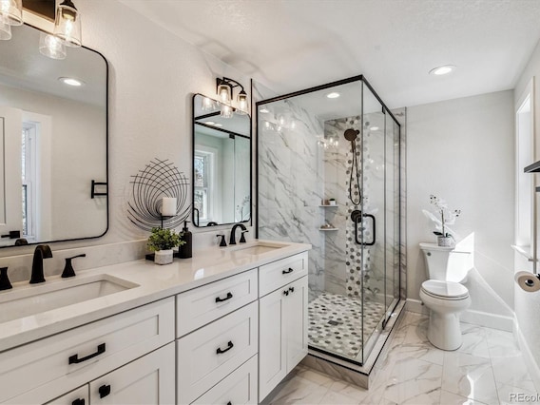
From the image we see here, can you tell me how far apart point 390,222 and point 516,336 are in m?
1.41

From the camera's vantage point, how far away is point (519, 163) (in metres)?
2.54

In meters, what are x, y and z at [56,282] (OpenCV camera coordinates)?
(-0.90, 0.34, 1.16)

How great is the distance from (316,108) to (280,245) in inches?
56.6

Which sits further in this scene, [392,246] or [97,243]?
[392,246]

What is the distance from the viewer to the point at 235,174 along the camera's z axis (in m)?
2.28

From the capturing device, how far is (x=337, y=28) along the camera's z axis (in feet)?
5.69

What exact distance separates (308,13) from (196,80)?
84 centimetres

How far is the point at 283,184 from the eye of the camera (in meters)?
2.83

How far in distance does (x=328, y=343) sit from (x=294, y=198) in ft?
4.57

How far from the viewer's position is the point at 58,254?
1271 millimetres

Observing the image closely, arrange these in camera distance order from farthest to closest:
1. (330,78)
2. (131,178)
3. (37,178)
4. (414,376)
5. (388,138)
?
(388,138) → (330,78) → (414,376) → (131,178) → (37,178)

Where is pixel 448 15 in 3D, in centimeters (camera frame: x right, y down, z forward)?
(102, -108, 162)

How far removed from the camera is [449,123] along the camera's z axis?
9.86 feet

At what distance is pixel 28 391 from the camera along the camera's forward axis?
744mm

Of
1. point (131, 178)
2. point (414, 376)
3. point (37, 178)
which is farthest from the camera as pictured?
point (414, 376)

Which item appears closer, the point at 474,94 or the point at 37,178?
the point at 37,178

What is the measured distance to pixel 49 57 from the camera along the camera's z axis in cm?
126

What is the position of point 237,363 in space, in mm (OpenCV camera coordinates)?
(-169, 821, 1419)

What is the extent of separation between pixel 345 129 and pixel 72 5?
7.41ft

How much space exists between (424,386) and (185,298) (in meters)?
1.82

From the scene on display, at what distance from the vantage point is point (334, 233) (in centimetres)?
318

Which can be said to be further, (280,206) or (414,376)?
(280,206)
